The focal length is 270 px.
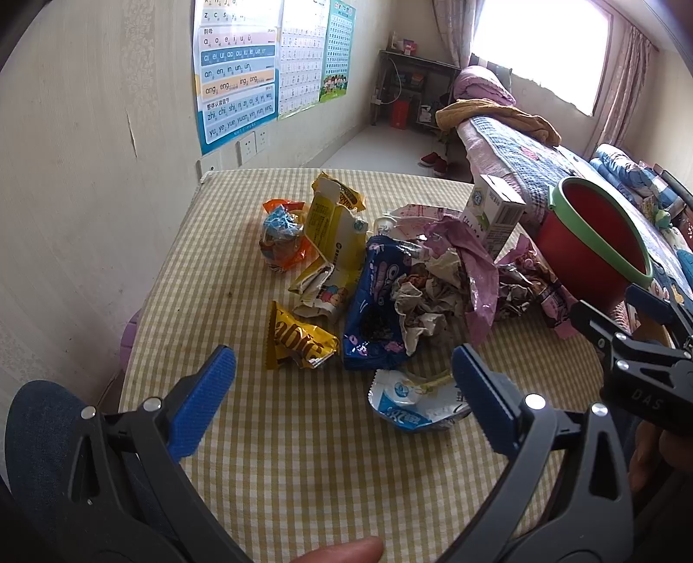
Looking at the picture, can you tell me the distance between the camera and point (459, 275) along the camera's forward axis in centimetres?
21.1

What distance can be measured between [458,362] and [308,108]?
124.5cm

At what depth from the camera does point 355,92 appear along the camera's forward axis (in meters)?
1.520

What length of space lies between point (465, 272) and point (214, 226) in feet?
0.963

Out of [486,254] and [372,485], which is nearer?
[372,485]

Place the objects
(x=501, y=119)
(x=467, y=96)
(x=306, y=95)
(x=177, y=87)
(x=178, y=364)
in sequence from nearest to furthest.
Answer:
(x=178, y=364)
(x=177, y=87)
(x=306, y=95)
(x=501, y=119)
(x=467, y=96)

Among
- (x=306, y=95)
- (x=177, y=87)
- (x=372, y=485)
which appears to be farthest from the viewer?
(x=306, y=95)

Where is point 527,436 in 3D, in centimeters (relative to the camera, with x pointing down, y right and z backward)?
(4.3, 4.8, -4.7)

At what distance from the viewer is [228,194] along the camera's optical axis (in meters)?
0.363

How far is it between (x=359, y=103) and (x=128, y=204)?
1776 mm

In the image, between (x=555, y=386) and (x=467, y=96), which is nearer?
(x=555, y=386)

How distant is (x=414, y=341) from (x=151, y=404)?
162 mm

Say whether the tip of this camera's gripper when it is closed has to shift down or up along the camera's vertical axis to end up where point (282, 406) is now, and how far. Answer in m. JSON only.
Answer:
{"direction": "down", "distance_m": 0.068}

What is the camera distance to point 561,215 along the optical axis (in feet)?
0.941

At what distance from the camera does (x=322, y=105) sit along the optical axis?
1.150 metres

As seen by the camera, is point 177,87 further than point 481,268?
Yes

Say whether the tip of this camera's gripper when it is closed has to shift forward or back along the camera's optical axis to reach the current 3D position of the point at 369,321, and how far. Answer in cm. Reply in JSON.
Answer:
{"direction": "forward", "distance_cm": 8.5}

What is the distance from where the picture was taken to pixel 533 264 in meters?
0.252

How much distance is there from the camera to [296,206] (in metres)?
0.250

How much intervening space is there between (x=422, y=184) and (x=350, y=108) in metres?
1.464

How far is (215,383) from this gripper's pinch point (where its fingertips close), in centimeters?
6.6

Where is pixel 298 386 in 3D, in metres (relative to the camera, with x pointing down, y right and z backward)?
(0.090, -0.036, -0.193)

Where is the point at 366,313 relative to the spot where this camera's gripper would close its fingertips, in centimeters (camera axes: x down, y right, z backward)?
(-0.1, 1.8, -8.3)

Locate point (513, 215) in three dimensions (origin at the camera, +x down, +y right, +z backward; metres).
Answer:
(-0.056, 0.168, -0.223)

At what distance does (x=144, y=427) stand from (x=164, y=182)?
63.2 centimetres

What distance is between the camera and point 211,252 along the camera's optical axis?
0.915 ft

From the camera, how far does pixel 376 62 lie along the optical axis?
5.485 feet
